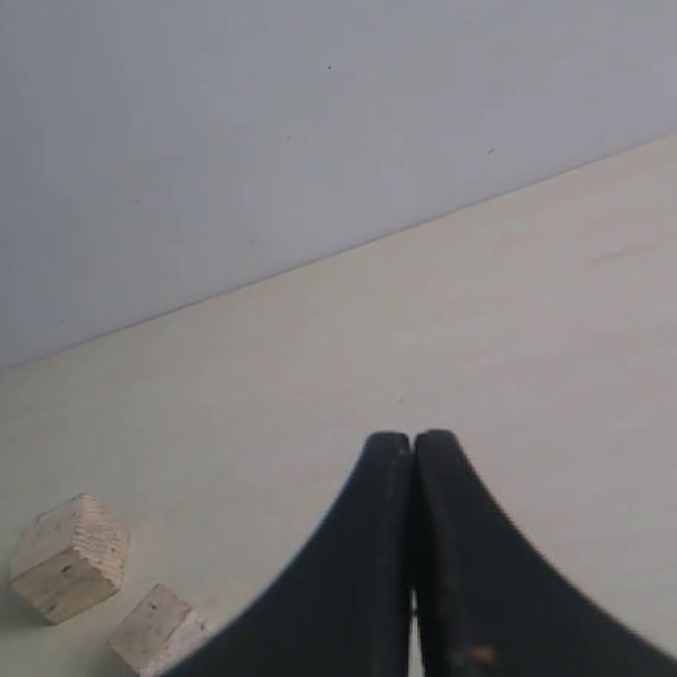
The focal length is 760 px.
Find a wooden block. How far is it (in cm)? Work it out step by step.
Location: (70, 557)
Edge pixels: (33, 523), (107, 596)
Apparent size = sqrt((107 - 33)**2 + (596 - 523)**2) = 104 px
Actual size ~ 6.8 cm
Depth = focal length * actual size / apparent size = 760 * 6.8 / 104 = 49.7 cm
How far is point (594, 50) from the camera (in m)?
0.583
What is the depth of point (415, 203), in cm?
68.1
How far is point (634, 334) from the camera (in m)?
0.460
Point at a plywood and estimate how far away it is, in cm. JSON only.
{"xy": [649, 336], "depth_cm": 45.4}
